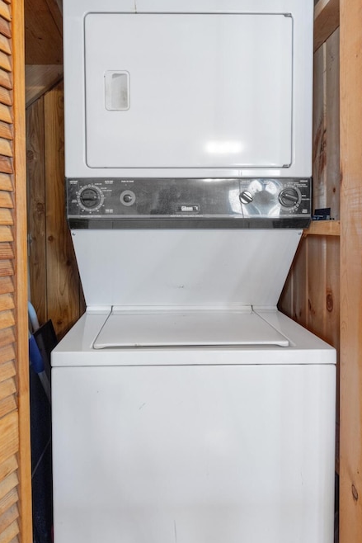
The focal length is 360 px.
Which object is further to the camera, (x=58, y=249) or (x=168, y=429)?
(x=58, y=249)

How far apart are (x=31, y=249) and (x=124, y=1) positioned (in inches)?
47.0

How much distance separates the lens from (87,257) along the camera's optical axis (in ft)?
4.34

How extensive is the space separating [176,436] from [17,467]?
399mm

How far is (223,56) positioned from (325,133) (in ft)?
1.56

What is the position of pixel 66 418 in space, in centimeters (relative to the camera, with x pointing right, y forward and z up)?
(-31, 99, -39)

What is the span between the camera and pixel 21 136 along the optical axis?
33.4 inches

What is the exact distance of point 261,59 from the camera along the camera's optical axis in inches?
45.3

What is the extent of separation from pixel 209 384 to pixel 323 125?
3.34 feet

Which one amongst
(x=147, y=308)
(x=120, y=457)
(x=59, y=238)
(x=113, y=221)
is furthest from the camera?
(x=59, y=238)

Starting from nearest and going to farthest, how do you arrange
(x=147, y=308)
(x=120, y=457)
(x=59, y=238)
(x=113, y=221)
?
(x=120, y=457)
(x=113, y=221)
(x=147, y=308)
(x=59, y=238)

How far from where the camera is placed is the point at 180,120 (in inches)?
45.7

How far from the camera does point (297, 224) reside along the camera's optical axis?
4.14 ft

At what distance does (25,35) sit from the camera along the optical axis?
4.66 feet

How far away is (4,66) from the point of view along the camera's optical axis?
0.78 m

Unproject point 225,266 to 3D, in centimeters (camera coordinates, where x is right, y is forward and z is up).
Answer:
(16, 137, 3)

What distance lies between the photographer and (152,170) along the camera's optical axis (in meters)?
1.18

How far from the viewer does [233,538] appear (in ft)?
3.47

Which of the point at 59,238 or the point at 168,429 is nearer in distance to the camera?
the point at 168,429

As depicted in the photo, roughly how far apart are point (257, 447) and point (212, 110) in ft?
3.34

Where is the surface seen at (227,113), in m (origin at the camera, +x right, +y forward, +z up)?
(0.15, 1.17, 0.53)

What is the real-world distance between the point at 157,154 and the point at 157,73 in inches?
10.3
